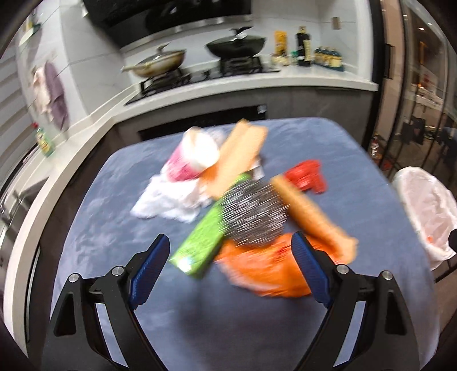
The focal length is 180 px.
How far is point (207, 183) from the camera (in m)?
0.28
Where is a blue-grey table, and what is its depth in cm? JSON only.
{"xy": [120, 228], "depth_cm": 25.9}
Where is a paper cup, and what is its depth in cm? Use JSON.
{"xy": [200, 154], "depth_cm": 25.0}
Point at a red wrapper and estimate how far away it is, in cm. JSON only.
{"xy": [307, 177], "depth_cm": 24.5}
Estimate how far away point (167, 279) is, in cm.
19.4
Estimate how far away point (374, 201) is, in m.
0.22
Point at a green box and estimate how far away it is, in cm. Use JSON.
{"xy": [203, 243], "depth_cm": 18.8}
